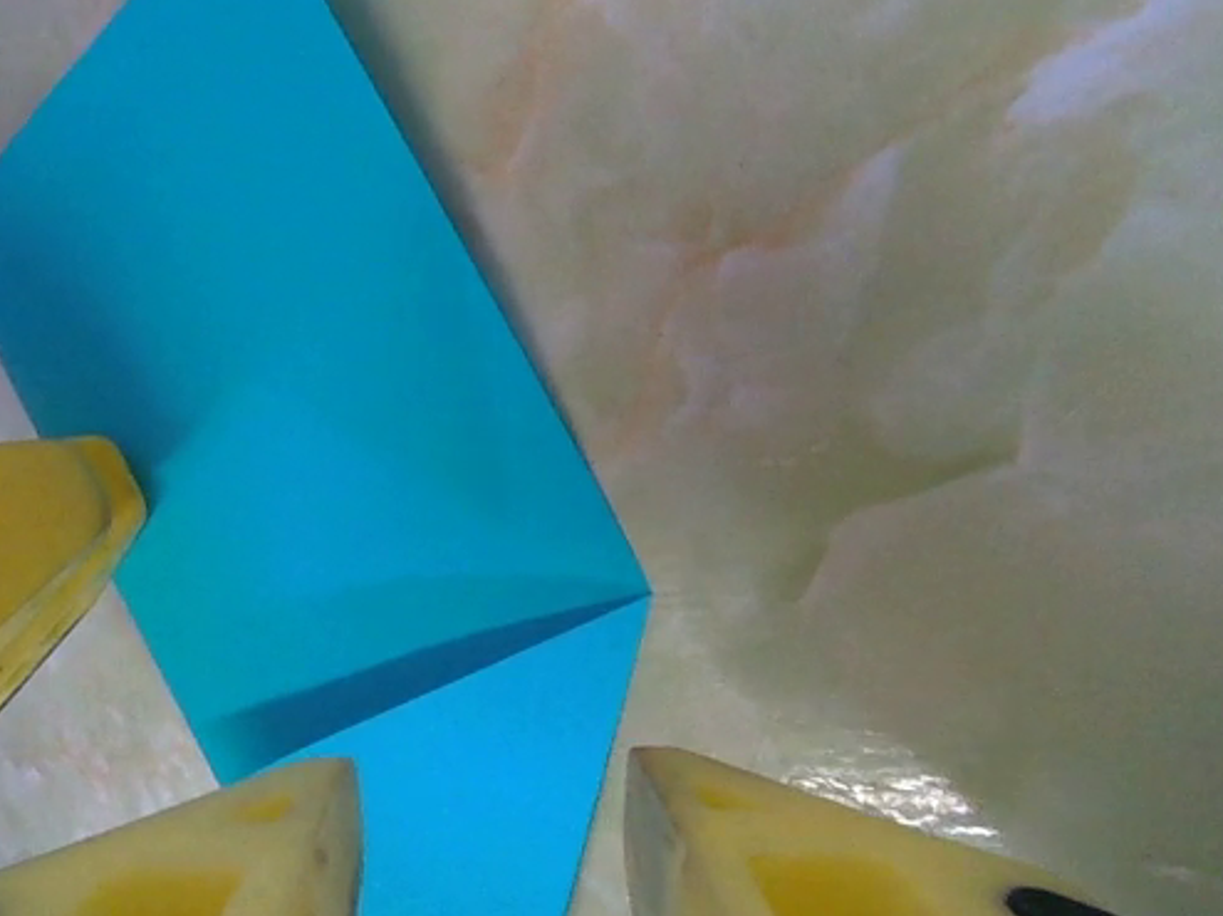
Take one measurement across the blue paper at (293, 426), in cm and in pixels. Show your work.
Actual span ≈ 14.0 cm
Edges: (85, 58), (563, 903)
Span in the image = √((563 − 85)² + (903 − 58)²) = 971 px
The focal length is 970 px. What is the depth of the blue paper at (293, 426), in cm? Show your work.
Depth = focal length × actual span ÷ span in the image = 970 × 14.0 ÷ 971 = 14.0 cm
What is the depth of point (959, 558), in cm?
8.7
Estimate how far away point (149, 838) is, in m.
0.074
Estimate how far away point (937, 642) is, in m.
0.091
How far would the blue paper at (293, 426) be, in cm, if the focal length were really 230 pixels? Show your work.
Depth = focal length × actual span ÷ span in the image = 230 × 14.0 ÷ 971 = 3.3 cm
